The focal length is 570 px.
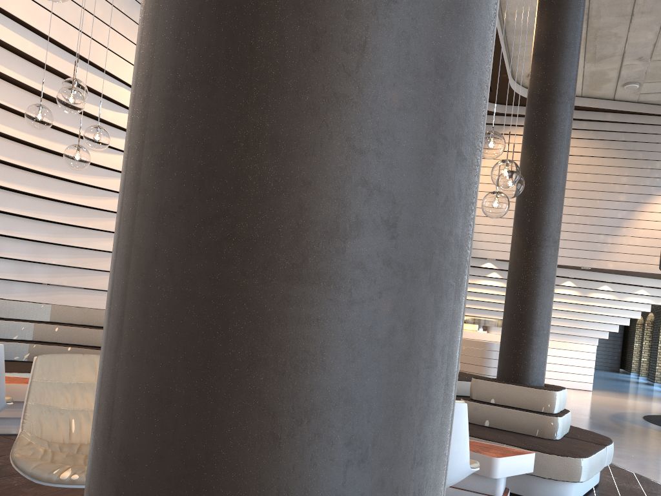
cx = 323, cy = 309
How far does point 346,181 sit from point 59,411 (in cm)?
256

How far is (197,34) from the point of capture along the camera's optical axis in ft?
1.53

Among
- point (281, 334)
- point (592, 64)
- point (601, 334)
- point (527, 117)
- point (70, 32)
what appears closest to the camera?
point (281, 334)

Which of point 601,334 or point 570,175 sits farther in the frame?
point 601,334

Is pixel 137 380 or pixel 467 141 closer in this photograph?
pixel 137 380

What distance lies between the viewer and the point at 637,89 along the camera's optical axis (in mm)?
11109

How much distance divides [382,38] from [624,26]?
1064cm

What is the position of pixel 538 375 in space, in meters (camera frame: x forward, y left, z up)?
(4.52, -1.71, -0.52)

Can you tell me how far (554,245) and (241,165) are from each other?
4.54m

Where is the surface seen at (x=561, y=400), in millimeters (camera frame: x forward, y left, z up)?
(4375, -1830, -695)

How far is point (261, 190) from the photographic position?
17.5 inches

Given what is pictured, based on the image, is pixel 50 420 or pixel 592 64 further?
pixel 592 64

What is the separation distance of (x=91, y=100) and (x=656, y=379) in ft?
62.4

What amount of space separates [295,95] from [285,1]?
74 millimetres

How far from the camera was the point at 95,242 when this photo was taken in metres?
5.17

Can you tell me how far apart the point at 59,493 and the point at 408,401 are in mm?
3027

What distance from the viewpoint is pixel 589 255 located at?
11966mm

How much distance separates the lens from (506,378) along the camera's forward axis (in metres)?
4.58

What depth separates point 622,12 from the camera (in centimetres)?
863

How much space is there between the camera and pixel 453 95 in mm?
495

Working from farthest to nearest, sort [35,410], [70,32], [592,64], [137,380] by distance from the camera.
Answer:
[592,64] > [70,32] > [35,410] > [137,380]

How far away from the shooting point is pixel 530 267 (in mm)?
4532

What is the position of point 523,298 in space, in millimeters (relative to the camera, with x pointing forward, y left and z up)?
(4539, -1595, 87)
